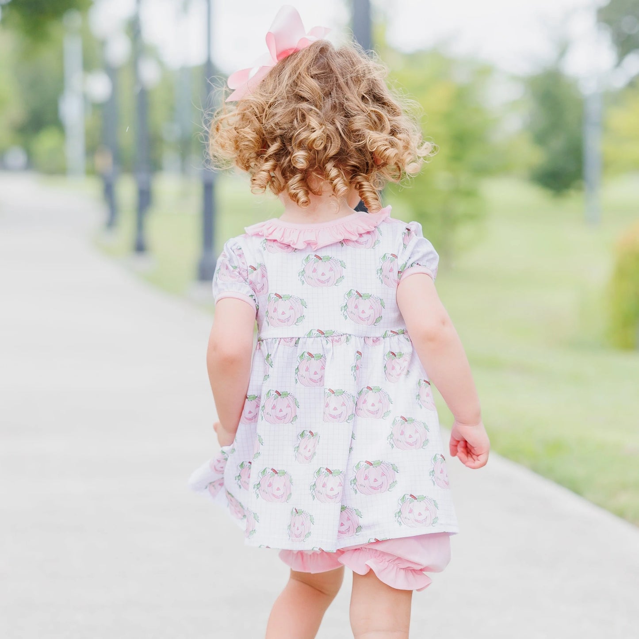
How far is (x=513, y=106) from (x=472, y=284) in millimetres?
6702

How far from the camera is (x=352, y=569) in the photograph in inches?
85.5

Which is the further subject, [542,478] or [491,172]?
[491,172]

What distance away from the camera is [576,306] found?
1530 centimetres

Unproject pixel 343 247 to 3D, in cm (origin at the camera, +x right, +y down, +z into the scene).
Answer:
(6, -16, 224)

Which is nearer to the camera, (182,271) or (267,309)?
(267,309)

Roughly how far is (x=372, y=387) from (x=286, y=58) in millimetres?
791

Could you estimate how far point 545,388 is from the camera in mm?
7227

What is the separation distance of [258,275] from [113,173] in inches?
864

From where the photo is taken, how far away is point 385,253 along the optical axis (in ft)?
7.30

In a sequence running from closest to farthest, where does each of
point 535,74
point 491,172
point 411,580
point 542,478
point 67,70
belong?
point 411,580, point 542,478, point 491,172, point 535,74, point 67,70

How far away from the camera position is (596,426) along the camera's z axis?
5.73 m

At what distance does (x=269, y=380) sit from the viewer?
7.25ft

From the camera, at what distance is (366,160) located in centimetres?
222

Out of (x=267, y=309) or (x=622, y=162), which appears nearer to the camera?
(x=267, y=309)

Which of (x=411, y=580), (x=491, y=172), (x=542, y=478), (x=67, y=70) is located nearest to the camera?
(x=411, y=580)

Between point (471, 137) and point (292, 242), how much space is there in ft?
57.5

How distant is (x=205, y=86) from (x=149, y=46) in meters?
55.9

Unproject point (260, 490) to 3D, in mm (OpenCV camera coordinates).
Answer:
(-133, 387, 2209)

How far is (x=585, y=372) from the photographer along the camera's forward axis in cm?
820

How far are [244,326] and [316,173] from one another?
0.38 meters

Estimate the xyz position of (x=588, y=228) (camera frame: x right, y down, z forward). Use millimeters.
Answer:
(9571, -3227, 34781)

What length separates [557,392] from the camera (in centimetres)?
712
